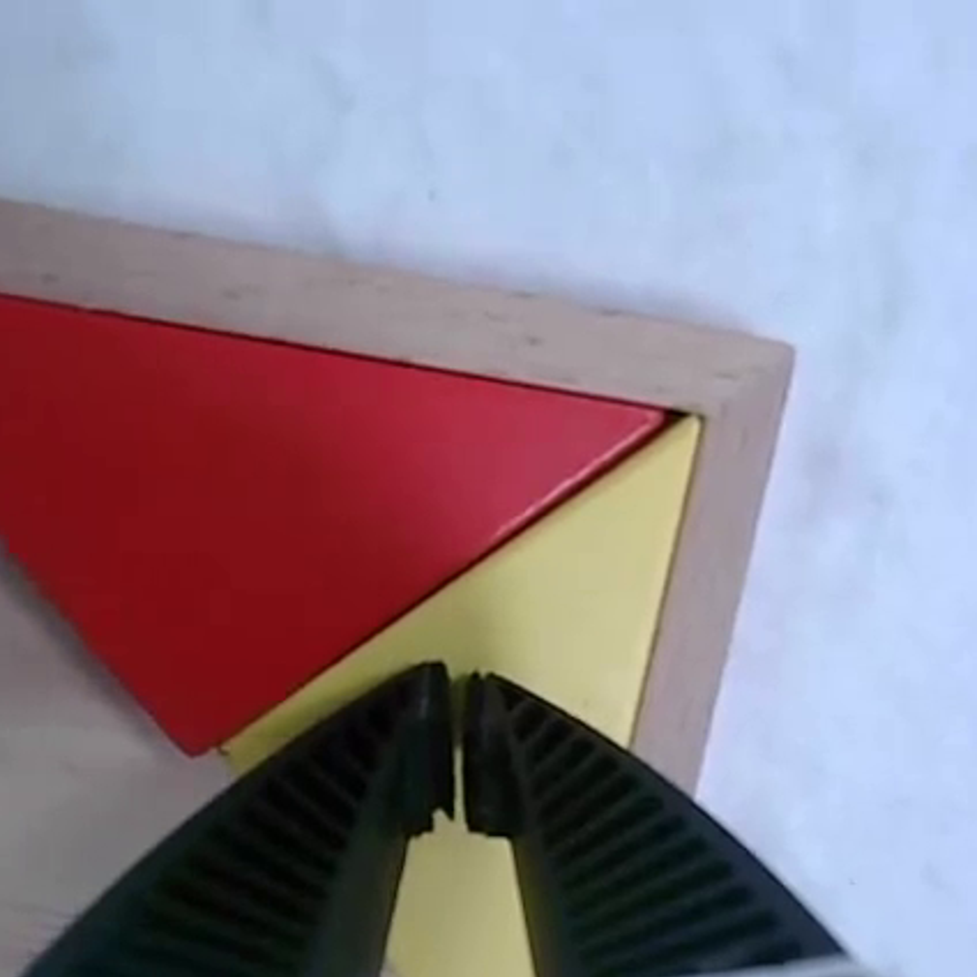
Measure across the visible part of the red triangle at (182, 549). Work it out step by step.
Physical span ≈ 4.6 cm
Opposite edges: (154, 717), (220, 336)
Apparent span = √((220 − 154)² + (717 − 336)²) = 387 px
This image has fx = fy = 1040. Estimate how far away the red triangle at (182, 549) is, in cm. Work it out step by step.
Depth = focal length × physical span ÷ apparent span = 1040 × 4.6 ÷ 387 = 12.4 cm
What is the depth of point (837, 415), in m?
0.132
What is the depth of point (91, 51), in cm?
11.3
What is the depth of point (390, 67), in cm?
11.7
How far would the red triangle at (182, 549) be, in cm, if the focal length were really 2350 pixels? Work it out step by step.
Depth = focal length × physical span ÷ apparent span = 2350 × 4.6 ÷ 387 = 27.9 cm
